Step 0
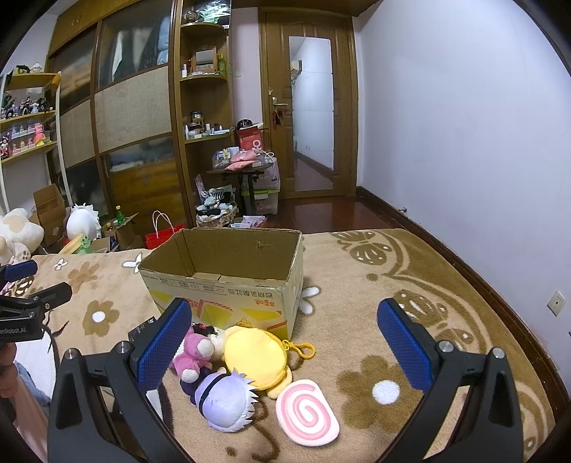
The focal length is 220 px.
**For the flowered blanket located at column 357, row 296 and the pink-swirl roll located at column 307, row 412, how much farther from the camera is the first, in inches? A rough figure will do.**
8 inches

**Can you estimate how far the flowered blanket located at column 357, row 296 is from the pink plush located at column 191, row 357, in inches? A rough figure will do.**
11 inches

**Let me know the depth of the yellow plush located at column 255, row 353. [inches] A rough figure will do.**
10 inches

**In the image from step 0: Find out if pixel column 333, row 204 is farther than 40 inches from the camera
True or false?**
true

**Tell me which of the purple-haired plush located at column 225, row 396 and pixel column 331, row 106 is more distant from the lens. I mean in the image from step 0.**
pixel column 331, row 106

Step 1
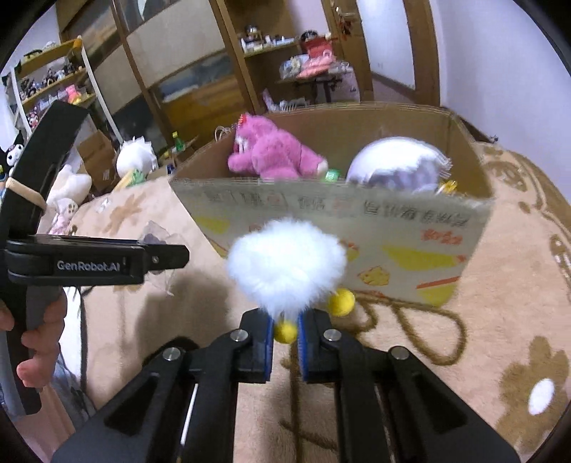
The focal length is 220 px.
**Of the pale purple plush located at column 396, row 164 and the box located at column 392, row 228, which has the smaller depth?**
the pale purple plush

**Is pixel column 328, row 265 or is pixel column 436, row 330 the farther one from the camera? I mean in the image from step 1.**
pixel column 436, row 330

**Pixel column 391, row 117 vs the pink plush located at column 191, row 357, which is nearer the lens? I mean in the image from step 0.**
the pink plush located at column 191, row 357

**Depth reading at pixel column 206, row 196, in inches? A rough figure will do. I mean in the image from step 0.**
58 inches

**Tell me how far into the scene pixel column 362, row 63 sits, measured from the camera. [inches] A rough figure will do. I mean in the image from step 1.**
50 inches

